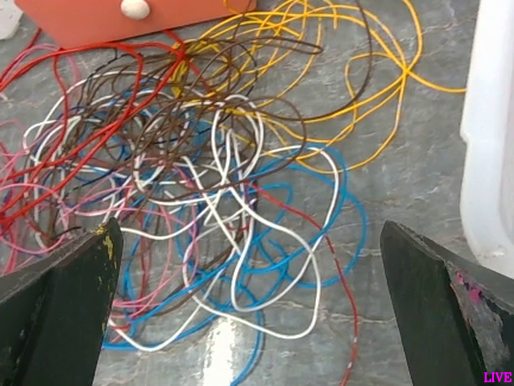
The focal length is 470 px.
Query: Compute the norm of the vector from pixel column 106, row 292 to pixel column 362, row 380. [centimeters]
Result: approx. 18.2cm
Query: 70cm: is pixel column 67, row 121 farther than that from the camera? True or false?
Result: false
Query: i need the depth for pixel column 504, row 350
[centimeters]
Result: approx. 7.9cm
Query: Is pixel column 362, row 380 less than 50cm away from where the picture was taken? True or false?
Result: true
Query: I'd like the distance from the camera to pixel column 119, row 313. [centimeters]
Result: approx. 31.4cm
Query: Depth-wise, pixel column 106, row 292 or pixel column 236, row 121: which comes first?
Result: pixel column 106, row 292
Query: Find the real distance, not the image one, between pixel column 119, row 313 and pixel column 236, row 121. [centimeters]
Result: approx. 15.6cm
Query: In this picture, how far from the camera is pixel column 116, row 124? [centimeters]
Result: approx. 32.6cm
